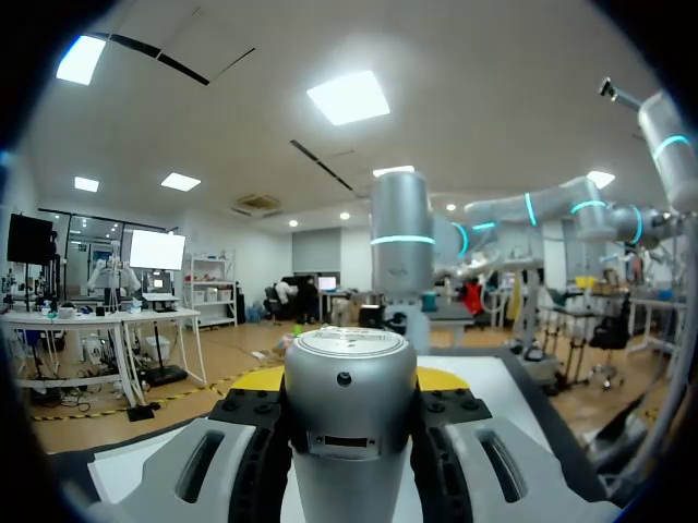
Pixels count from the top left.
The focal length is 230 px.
- is the grey cylinder at (400, 213) over 2 inches wide
Reply YES or NO.
- YES
- How far does the grey cylinder at (400, 213) lie from the point of view of this shot? [inches]
- 12.6 inches
